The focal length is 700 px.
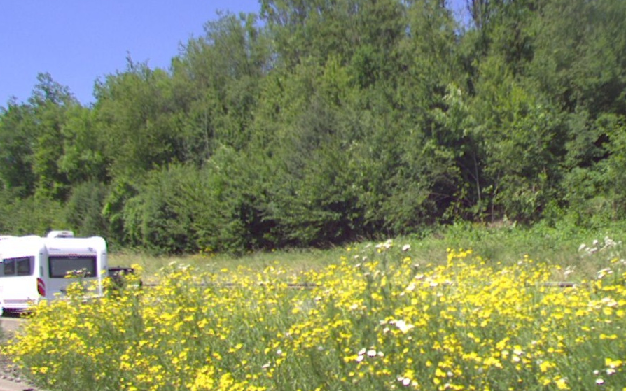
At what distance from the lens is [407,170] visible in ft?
133

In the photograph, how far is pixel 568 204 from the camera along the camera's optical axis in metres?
36.4

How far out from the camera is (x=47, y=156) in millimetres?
72505

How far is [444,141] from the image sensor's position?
1507 inches

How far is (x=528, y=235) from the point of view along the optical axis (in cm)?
3215

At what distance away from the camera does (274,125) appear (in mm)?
49153

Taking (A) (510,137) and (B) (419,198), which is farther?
(B) (419,198)

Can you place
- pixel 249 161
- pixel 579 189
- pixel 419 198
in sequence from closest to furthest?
pixel 579 189 → pixel 419 198 → pixel 249 161

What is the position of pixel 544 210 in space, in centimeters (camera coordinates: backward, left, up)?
(-3548, -1208, -75)

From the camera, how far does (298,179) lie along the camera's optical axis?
42823 millimetres

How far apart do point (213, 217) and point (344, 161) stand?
11953 mm

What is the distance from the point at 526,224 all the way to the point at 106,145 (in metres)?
46.6

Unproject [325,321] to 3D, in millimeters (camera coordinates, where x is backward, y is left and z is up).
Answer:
(-3680, -70, -650)

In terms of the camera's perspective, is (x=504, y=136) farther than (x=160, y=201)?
No

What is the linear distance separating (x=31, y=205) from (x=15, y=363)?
75.9 meters

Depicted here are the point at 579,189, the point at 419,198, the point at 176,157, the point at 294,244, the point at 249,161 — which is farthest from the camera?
the point at 176,157

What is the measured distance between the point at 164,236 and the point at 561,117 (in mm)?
30031

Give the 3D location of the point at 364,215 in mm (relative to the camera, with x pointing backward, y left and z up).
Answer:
(-38361, -2888, -1087)

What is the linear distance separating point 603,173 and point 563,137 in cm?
354

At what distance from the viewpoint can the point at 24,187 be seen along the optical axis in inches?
3297

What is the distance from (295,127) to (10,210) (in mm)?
43862

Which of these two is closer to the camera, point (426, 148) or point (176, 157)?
point (426, 148)

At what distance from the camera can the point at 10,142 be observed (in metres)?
83.4
